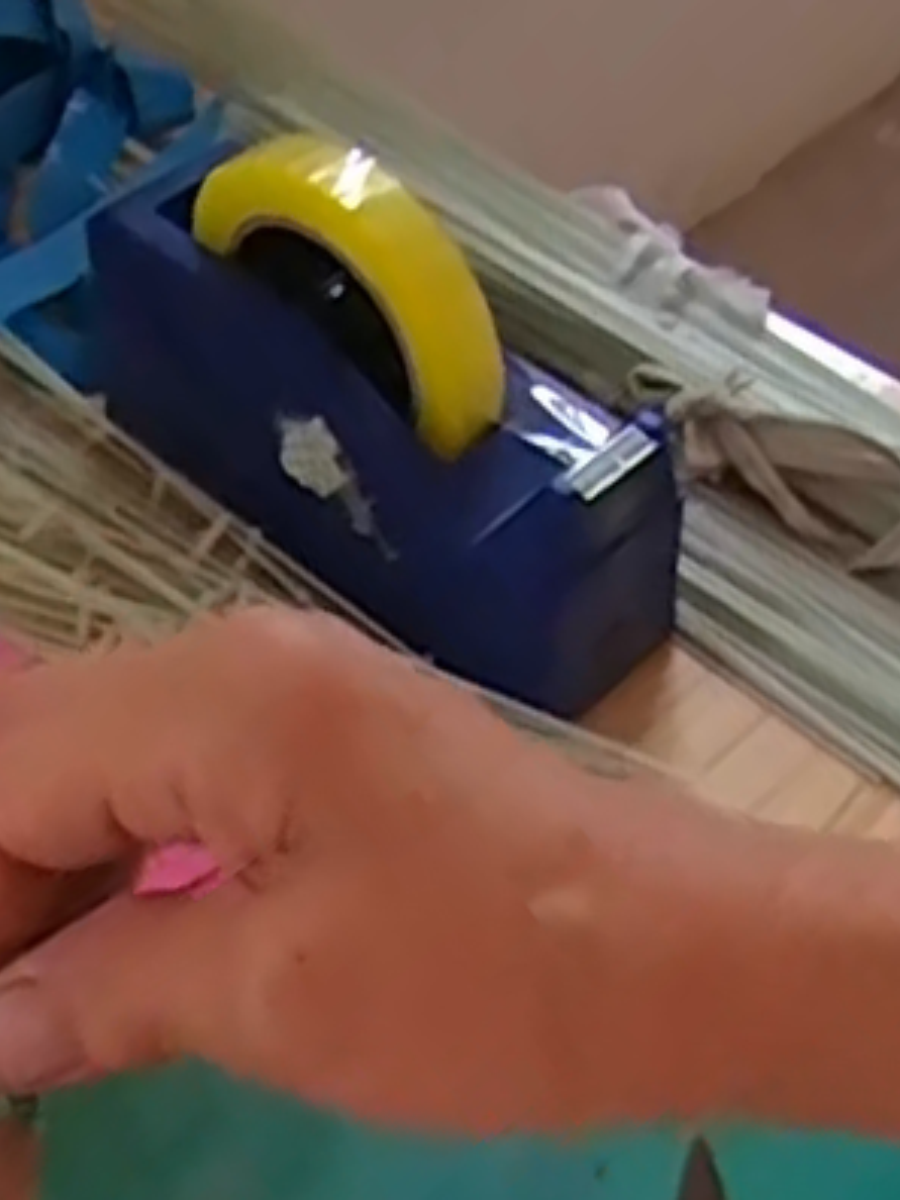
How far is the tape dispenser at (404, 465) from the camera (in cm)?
52.6
